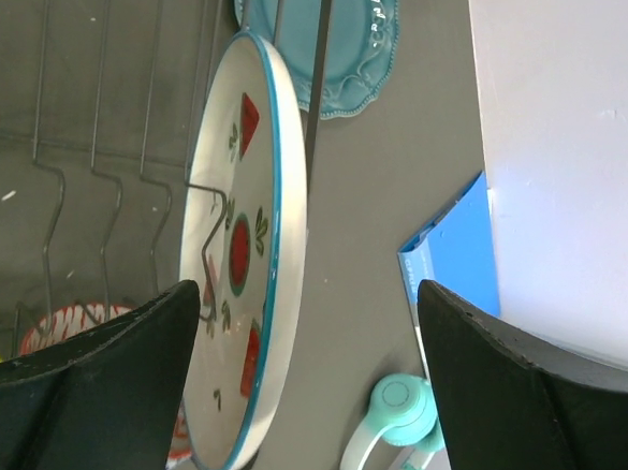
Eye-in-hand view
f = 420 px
From the lens, the spot at [601, 288] is about 64 cm away.
The distance between the camera and the spot at [281, 205] comes out to 14 cm.
From where the picture was taken, the spot at [404, 15] is about 48 cm away.
Measured point to point, the spot at [404, 15] and the spot at [322, 337] are 38 cm apart.
The distance between the camera and the spot at [130, 165] comes out to 30 cm.
The camera sees the spot at [322, 337] at a depth of 47 cm.
Straight-line distance, the spot at [171, 97] to the spot at [14, 69]: 10 cm.
The nearer to the camera, of the spot at [171, 97] and the spot at [14, 69], is the spot at [14, 69].
